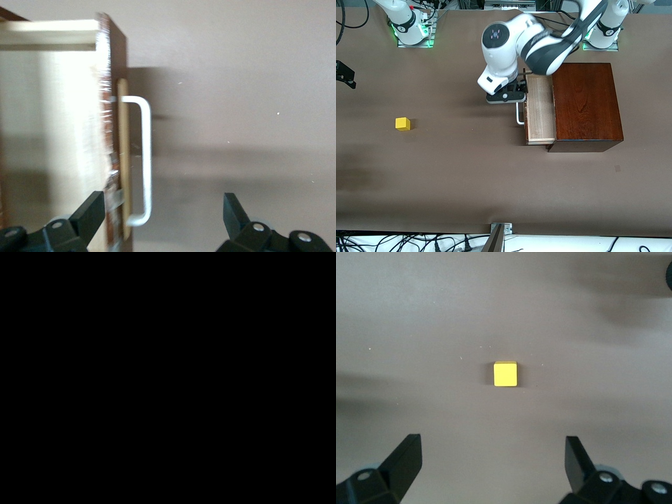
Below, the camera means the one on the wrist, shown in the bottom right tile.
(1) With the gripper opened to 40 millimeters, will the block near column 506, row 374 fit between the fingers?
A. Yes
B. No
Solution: B.
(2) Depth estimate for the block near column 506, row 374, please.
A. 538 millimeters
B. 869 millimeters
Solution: A.
